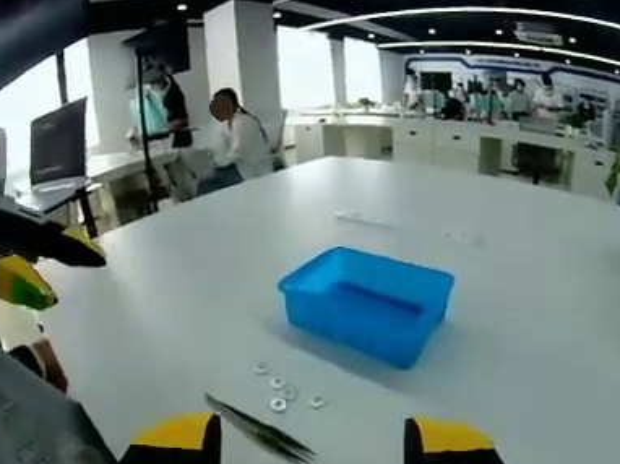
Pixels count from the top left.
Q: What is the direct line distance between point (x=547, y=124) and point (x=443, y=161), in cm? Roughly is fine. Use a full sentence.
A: Point (x=443, y=161) lies at a distance from point (x=547, y=124) of about 193 cm.
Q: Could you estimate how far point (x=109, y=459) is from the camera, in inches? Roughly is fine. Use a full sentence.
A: Relative to the camera, point (x=109, y=459) sits at a depth of 8 in.
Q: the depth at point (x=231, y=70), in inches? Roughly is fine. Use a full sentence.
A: From where the picture was taken, point (x=231, y=70) is about 153 in away.
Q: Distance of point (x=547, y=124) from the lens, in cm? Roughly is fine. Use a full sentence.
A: The camera sees point (x=547, y=124) at a depth of 317 cm.
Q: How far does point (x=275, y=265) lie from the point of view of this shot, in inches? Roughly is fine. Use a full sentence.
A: Point (x=275, y=265) sits 21 in from the camera.
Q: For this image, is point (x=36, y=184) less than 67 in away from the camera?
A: yep
